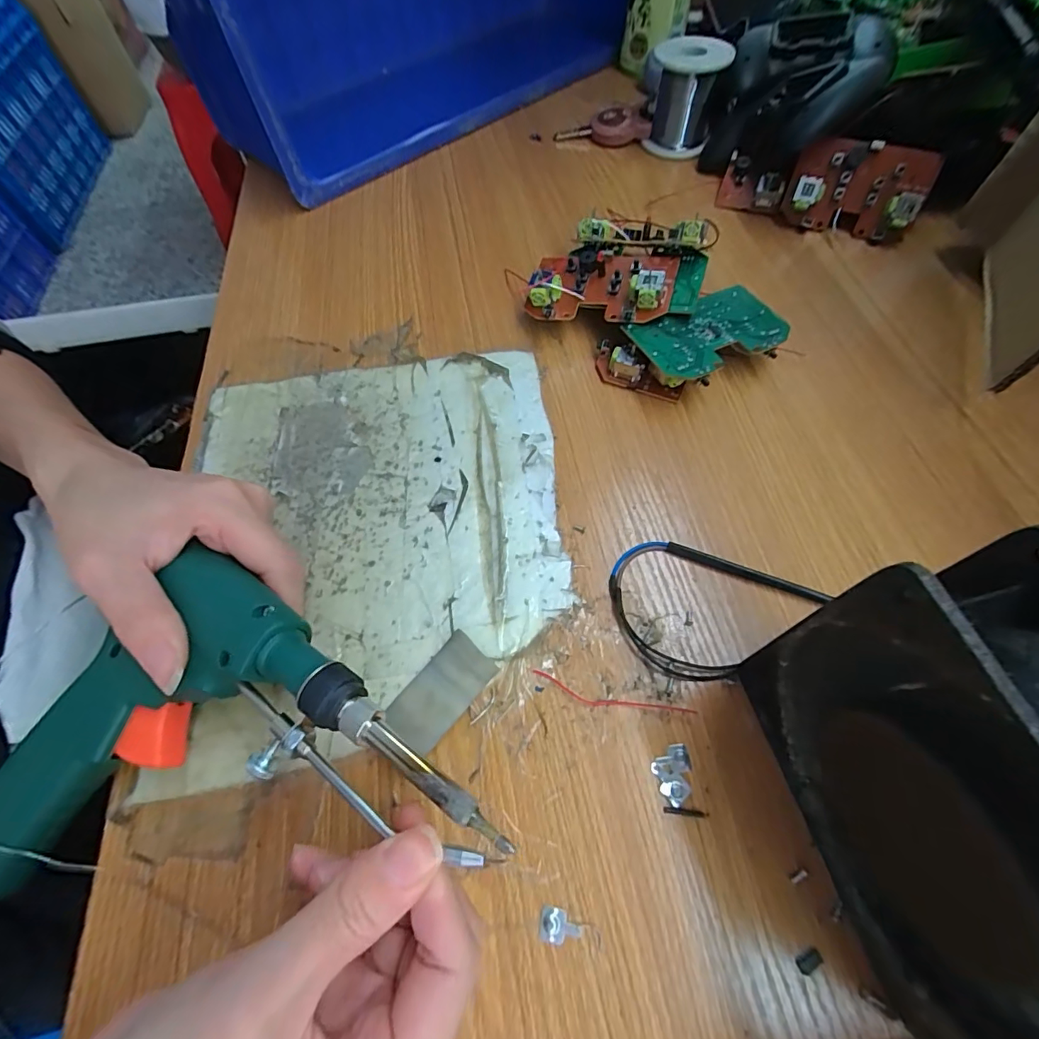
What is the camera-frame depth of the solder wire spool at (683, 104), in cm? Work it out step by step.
Edges: (700, 35), (658, 156)
Physical size parallel to the image plane ≈ 10.7 cm
Apparent size = √((700 - 658)² + (156 - 35)²) = 128 px
Focal length ≈ 480 px
Depth = focal length · physical size / apparent size = 480 · 10.7 / 128 = 40.1 cm
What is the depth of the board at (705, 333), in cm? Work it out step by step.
Edges: (647, 360), (772, 310)
Physical size parallel to the image plane ≈ 8.2 cm
Apparent size = √((772 - 647)² + (360 - 310)²) = 135 px
Depth = focal length · physical size / apparent size = 480 · 8.2 / 135 = 29.2 cm
